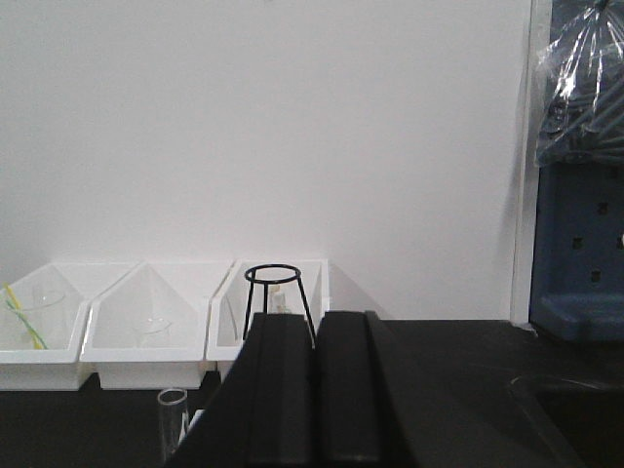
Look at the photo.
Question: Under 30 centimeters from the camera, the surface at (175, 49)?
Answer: no

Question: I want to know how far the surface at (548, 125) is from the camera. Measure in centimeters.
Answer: ~69.9 centimeters

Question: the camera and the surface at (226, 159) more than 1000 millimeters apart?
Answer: no

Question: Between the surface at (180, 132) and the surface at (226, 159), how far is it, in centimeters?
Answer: ~8.4 centimeters

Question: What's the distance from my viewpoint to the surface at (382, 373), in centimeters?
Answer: ~8.8 centimeters

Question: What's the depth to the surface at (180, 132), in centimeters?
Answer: ~77.8 centimeters

